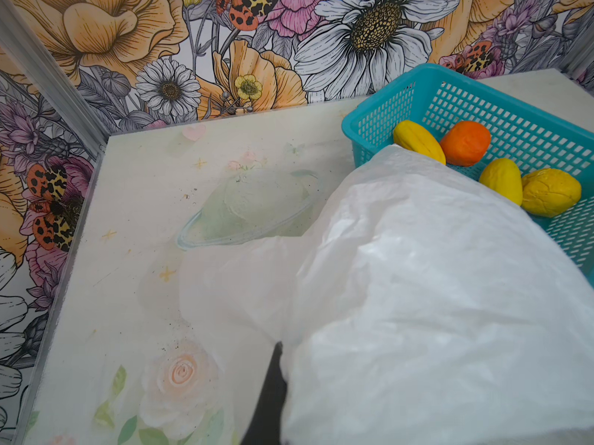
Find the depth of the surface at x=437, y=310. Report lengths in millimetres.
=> 67 millimetres
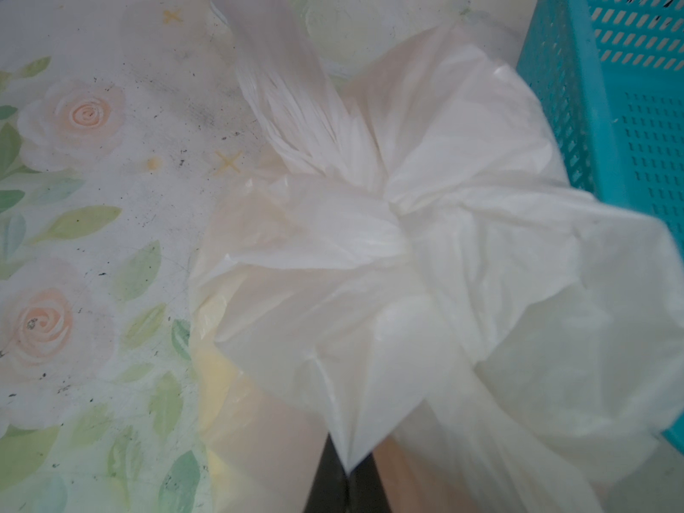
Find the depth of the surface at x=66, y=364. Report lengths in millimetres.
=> 200 millimetres
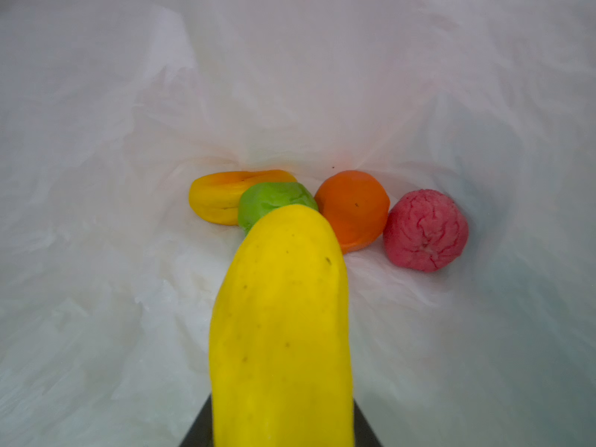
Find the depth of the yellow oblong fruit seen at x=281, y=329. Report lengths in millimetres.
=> 69 millimetres
